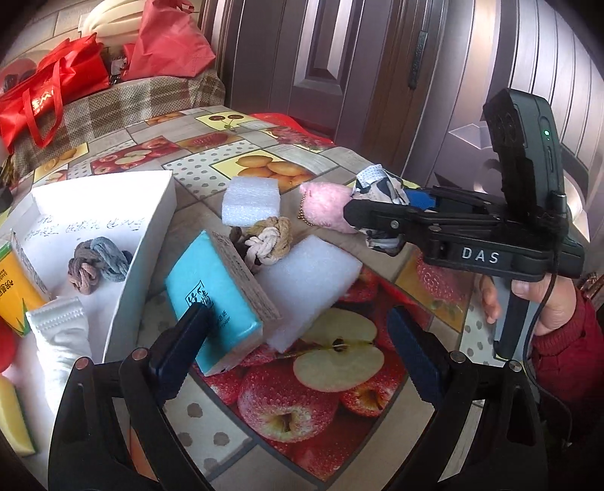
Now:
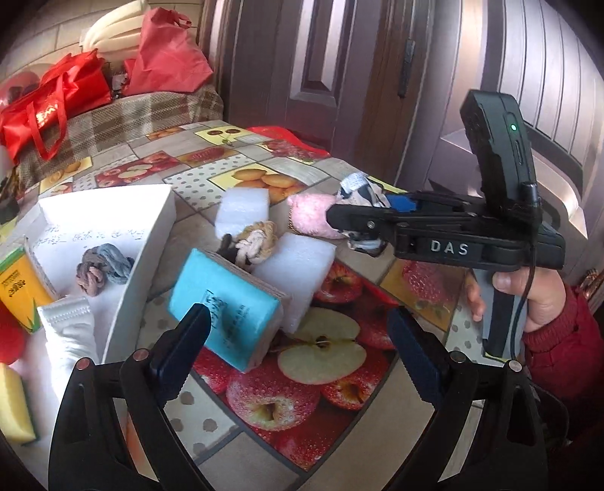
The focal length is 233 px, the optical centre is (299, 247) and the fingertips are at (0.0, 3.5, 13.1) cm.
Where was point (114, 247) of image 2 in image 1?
[109, 240]
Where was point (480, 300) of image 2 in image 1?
[496, 304]
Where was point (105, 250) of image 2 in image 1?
[99, 245]
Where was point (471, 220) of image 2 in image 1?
[497, 224]
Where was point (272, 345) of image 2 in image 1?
[287, 351]
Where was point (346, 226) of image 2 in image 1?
[364, 224]
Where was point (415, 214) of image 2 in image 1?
[441, 215]
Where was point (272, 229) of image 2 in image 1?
[288, 228]
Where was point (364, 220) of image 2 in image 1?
[387, 219]
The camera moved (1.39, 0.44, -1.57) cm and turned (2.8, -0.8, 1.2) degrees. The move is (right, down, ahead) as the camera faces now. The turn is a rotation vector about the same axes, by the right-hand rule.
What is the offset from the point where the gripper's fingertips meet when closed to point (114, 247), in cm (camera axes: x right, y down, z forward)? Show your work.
Same point in image 1: (109, 240)
Lens distortion: too large to triangulate
Estimated depth ≈ 14.3 cm
Right of the camera ≈ -14.7 cm
Down from the camera ≈ 0.0 cm
From the fingertips = (right, down, depth) - fingertips = (-14.7, 0.0, 14.3) - (0.0, 3.5, 13.1) = (-14.7, -3.5, 1.2) cm
If I closed now, would that point be between the fingertips? no
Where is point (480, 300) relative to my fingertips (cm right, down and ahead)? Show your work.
Same point in image 1: (496, 304)
Lens distortion: too large to triangulate
Estimated depth ≈ 13.8 cm
Right of the camera ≈ 14.3 cm
Down from the camera ≈ 4.2 cm
From the fingertips = (right, down, depth) - fingertips = (14.3, 4.2, 13.8) - (0.0, 3.5, 13.1) = (14.3, 0.7, 0.7) cm
If I closed now, would that point be between the fingertips? no
